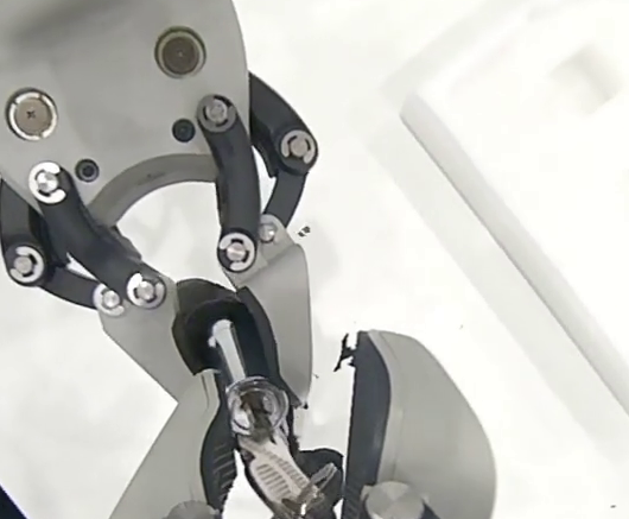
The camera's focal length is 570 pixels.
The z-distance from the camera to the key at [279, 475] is 13.8 centimetres.
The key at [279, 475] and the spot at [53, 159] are 9.7 centimetres apart.
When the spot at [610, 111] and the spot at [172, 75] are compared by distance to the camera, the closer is the spot at [172, 75].
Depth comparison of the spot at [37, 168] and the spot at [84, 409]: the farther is the spot at [84, 409].
